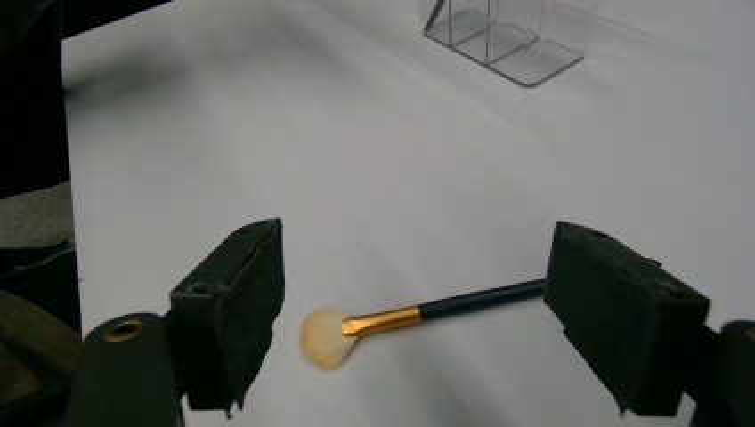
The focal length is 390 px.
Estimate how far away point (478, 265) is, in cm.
18.7
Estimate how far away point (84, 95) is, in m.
0.375
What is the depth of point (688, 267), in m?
0.168
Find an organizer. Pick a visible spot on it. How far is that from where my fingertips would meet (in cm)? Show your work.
Where the fingertips would meet: pixel (407, 236), depth ≈ 11.2 cm
Organizer: pixel (522, 36), depth ≈ 26.5 cm
Ahead = object depth − fingertip depth = 26.5 − 11.2 = 15.3 cm
Right of the fingertips ≈ 9.1 cm
Down from the fingertips ≈ -12.8 cm
Total distance = √(ahead² + right² + down²) = √(15.3² + 9.1² + (-12.8)²) = 21.9 cm
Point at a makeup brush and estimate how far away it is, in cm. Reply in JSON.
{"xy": [333, 328], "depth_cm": 17.6}
